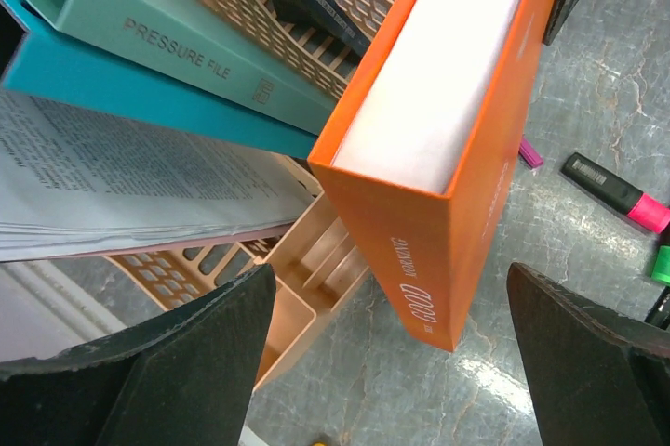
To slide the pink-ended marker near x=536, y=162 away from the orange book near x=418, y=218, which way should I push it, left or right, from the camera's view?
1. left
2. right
2.
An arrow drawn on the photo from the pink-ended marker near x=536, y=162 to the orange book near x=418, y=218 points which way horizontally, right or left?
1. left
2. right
1.
